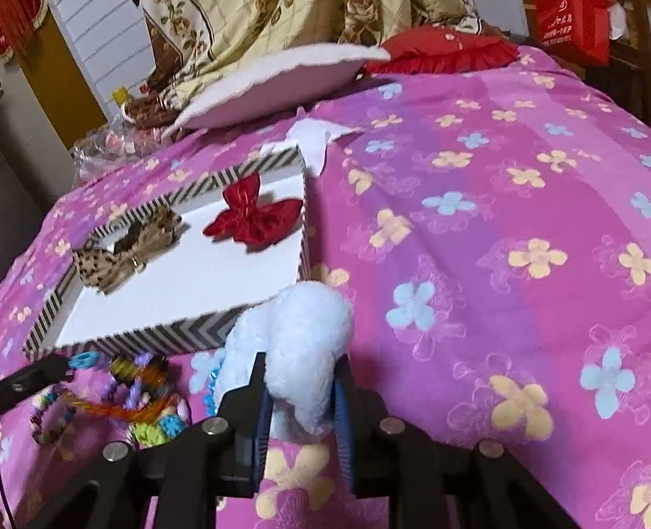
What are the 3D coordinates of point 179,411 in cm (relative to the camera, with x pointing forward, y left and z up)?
(17.5, 9.1, -9.2)

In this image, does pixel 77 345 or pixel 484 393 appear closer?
pixel 484 393

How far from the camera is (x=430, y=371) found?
16.0 centimetres

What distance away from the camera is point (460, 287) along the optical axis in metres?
0.194

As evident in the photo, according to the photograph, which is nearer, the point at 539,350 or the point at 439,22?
the point at 539,350

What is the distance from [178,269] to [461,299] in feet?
0.837

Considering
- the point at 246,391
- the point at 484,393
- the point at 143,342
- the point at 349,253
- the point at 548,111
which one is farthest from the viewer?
the point at 548,111

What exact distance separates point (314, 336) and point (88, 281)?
0.336 meters

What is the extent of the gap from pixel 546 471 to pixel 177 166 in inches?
25.67

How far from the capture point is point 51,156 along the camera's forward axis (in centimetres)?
118.2

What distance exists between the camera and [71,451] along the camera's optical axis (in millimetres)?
169

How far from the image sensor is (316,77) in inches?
19.73

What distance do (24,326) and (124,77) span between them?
113.1 centimetres

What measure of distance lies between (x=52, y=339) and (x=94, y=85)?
130.0cm

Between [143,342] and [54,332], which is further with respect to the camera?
[54,332]

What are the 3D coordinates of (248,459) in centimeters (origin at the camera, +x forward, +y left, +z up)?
(6.5, 1.7, -4.6)

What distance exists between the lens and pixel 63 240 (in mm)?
521

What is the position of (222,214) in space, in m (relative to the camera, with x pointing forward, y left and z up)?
(0.316, 0.103, 0.052)

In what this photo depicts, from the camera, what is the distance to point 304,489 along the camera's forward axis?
132 millimetres

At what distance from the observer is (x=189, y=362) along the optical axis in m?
0.213

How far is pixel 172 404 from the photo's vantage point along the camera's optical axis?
6.92 inches

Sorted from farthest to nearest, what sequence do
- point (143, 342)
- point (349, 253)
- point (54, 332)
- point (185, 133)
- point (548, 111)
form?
1. point (185, 133)
2. point (548, 111)
3. point (54, 332)
4. point (349, 253)
5. point (143, 342)

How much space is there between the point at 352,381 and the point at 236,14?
1.082 metres
